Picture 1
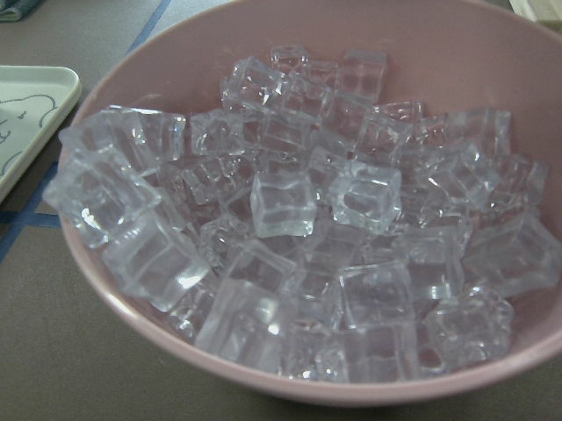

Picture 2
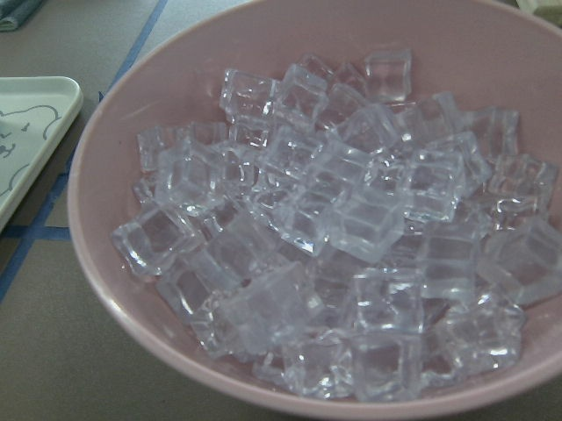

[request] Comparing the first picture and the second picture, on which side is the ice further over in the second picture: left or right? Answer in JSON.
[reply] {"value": "right"}
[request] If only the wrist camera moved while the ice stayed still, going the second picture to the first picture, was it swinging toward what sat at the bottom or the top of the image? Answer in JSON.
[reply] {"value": "the top"}
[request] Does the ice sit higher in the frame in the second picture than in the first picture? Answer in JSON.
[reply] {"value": "yes"}
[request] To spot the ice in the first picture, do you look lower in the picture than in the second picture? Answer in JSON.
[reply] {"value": "yes"}
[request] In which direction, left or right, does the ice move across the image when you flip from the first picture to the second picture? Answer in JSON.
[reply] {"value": "right"}
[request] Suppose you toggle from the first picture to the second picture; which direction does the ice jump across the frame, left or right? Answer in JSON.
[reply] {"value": "right"}
